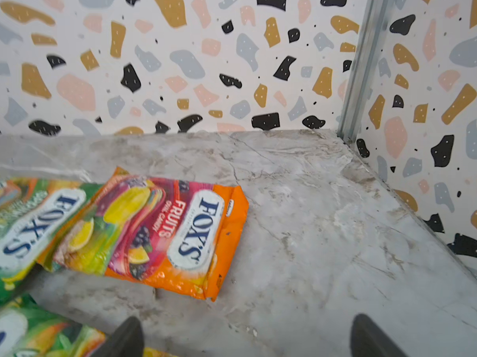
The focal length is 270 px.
Question: If I flick the bag at 156,231 sideways toward whichever left-or-right border of the image is closest, does it go right or left?
[a] left
[b] right
Answer: [a] left

Question: If this photo were rotated a quarter turn anticlockwise, which part would the bag at 156,231 end up in, bottom or top?
[a] bottom
[b] top
Answer: [a] bottom

